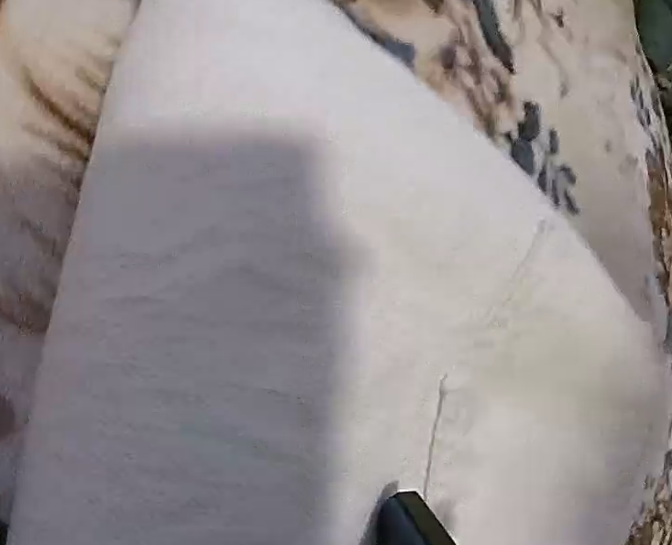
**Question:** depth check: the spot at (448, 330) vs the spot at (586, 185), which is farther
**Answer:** the spot at (586, 185)

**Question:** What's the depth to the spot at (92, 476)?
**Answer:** roughly 9.7 cm

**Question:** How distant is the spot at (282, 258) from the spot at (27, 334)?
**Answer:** roughly 5.9 cm

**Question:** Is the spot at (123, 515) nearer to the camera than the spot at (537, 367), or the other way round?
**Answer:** the spot at (123, 515)

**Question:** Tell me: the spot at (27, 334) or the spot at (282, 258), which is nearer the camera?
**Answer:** the spot at (27, 334)

